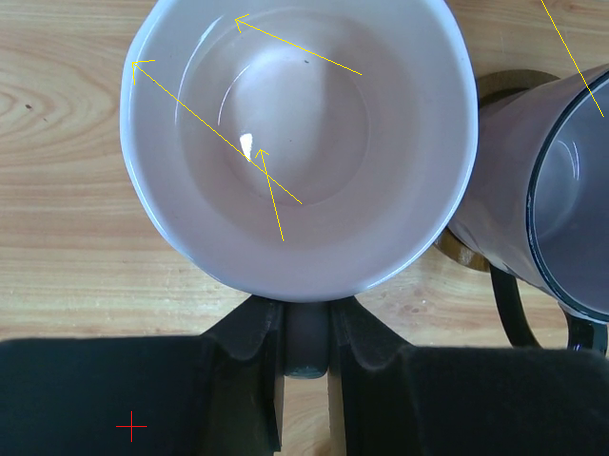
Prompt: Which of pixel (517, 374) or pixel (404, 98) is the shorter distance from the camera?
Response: pixel (517, 374)

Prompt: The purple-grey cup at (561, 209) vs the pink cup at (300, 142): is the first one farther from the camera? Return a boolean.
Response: true

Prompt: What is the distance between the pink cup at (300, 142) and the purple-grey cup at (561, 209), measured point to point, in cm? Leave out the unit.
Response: 15.5

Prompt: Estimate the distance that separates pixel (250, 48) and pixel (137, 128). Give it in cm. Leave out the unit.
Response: 5.0

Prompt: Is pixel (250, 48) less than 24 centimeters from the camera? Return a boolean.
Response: true

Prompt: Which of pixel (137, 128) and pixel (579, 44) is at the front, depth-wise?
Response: pixel (137, 128)

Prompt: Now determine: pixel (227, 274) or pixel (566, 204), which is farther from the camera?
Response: pixel (566, 204)

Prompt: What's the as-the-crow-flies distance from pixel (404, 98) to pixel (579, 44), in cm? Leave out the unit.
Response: 15.5

